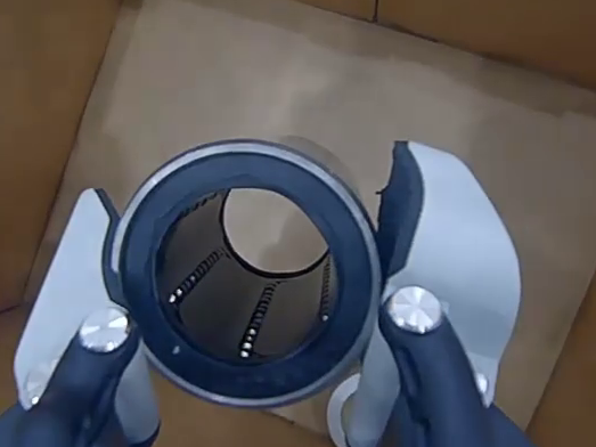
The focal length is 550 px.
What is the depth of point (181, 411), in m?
0.260
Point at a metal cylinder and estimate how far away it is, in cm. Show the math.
Position in the image: (253, 373)
Opposite edges: (178, 156), (322, 390)
Size in pixels = sqrt((322 - 178)**2 + (390 - 156)**2) = 275 px
Physical size ~ 4.9 cm
Depth = focal length * physical size / size in pixels = 550 * 4.9 / 275 = 9.8 cm
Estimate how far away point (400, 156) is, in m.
0.100
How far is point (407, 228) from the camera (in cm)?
8.8
